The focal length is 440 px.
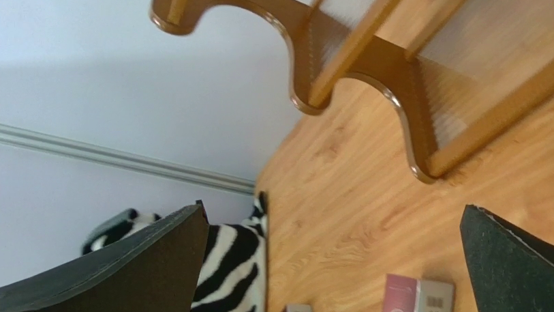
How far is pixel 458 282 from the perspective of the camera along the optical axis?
1.263ft

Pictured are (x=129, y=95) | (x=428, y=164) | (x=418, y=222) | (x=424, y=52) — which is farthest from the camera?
(x=129, y=95)

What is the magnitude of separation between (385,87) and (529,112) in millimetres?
161

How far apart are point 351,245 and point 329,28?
30.8 cm

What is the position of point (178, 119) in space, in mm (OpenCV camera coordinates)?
(-202, -77, 956)

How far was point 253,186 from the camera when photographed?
1166 mm

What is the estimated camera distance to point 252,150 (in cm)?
104.8

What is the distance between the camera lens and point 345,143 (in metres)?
0.692

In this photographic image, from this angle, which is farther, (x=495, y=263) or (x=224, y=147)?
(x=224, y=147)

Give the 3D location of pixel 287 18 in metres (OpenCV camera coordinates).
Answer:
(0.012, -0.142, 0.458)

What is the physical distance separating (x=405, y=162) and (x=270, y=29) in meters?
0.345

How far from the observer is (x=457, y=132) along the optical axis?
1.408 ft

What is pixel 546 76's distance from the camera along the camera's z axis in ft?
1.058

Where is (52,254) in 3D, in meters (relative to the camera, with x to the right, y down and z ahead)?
(-0.455, 0.203, 0.960)

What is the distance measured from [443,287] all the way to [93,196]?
33.97 inches

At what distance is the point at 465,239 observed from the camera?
13.7 cm

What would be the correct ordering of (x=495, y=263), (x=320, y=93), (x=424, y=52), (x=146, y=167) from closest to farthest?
(x=495, y=263) < (x=320, y=93) < (x=424, y=52) < (x=146, y=167)

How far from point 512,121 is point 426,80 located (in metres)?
0.156

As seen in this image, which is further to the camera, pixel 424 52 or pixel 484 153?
pixel 424 52

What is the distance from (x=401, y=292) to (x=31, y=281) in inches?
14.31

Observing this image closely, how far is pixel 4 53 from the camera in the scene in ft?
2.708

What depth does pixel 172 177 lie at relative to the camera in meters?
1.119

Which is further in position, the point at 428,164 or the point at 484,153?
the point at 428,164
